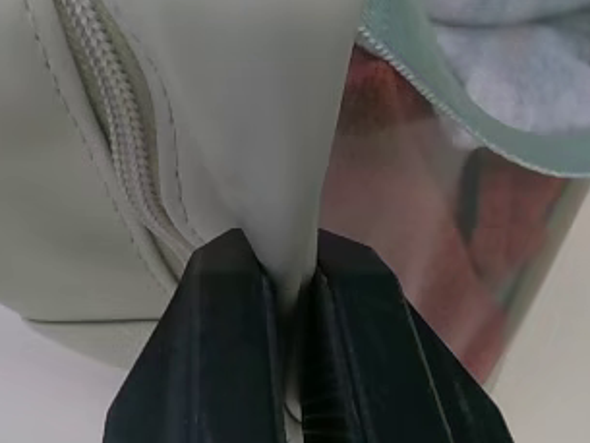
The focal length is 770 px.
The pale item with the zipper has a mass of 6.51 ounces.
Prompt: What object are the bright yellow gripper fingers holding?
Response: The fingers are black, not yellow.

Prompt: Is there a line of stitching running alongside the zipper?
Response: Yes, a line of stitching runs alongside the zipper.

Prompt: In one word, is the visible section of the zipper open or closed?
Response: Closed

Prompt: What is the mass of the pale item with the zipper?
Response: The pale item with the zipper has a mass of 6.51 ounces.

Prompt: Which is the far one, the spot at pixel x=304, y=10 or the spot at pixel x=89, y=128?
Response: the spot at pixel x=89, y=128

